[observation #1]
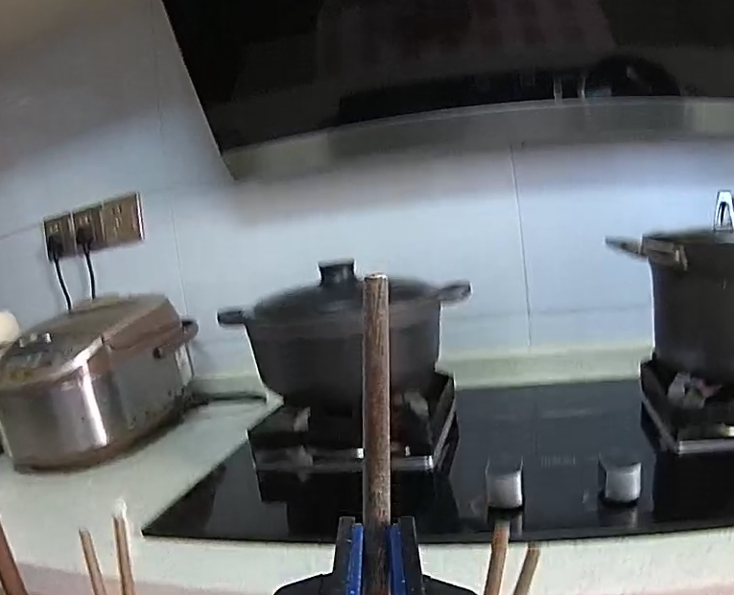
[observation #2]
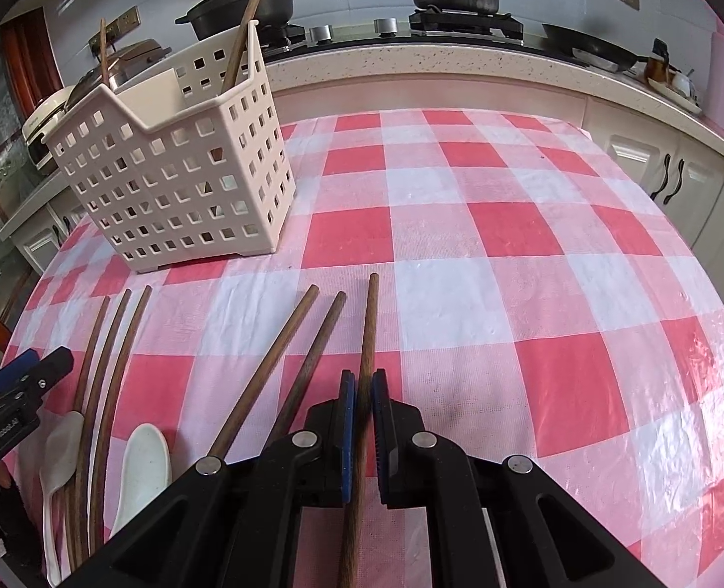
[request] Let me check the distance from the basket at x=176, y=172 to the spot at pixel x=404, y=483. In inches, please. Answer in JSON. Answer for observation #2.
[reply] {"estimate_in": 7.2}
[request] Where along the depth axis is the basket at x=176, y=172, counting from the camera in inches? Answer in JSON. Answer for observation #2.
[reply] {"estimate_in": 5.6}
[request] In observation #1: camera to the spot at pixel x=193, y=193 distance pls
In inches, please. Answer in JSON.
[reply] {"estimate_in": 41.3}
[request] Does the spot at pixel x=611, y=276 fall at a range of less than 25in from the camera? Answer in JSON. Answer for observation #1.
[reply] {"estimate": false}
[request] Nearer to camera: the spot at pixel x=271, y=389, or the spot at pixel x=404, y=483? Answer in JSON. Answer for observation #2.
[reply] {"estimate": "spot at pixel x=404, y=483"}
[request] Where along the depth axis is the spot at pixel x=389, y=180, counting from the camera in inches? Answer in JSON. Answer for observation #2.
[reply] {"estimate_in": 9.4}
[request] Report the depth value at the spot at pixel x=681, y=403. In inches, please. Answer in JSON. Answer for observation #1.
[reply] {"estimate_in": 21.4}
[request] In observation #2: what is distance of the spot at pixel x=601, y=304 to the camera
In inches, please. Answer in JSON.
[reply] {"estimate_in": 5.5}
